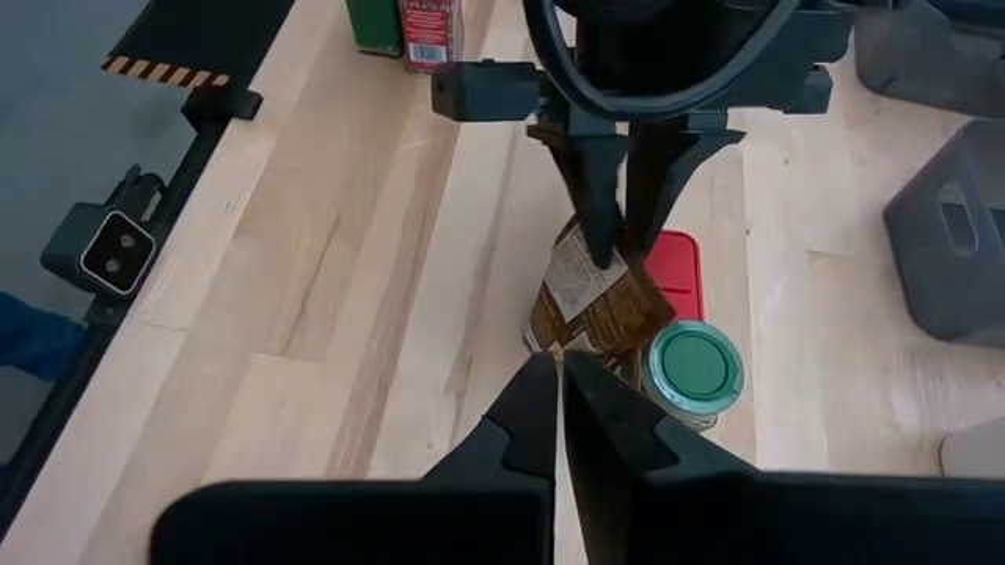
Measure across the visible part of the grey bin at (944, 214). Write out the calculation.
Actual size ~ 13.5 cm
Edge pixels: (944, 146), (944, 339)
Apparent size = 339 - 146 = 193 px
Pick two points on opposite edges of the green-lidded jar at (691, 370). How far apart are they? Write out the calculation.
Actual size ~ 4.4 cm
Edge pixels: (654, 337), (730, 405)
Apparent size = sqrt((730 - 654)**2 + (405 - 337)**2) = 102 px
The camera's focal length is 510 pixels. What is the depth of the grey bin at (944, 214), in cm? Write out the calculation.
Depth = focal length * actual size / apparent size = 510 * 13.5 / 193 = 35.7 cm
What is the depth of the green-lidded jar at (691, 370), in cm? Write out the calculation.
Depth = focal length * actual size / apparent size = 510 * 4.4 / 102 = 22.0 cm
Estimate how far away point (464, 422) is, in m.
0.317
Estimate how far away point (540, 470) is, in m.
0.059
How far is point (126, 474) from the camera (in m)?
0.293
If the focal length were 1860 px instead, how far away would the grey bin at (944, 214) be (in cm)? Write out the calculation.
Depth = focal length * actual size / apparent size = 1860 * 13.5 / 193 = 130.1 cm
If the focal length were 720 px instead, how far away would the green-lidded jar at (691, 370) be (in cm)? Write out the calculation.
Depth = focal length * actual size / apparent size = 720 * 4.4 / 102 = 31.1 cm
